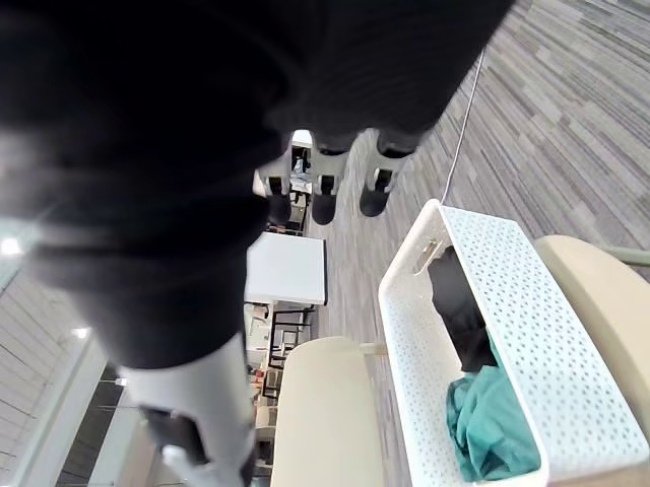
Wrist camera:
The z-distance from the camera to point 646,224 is 631mm.
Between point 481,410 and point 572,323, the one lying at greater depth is point 481,410.
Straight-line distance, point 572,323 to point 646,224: 555mm.
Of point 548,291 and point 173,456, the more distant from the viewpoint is point 548,291.
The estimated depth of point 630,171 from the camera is 673mm.
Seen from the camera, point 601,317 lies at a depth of 324mm.
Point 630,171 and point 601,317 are 588mm apart.
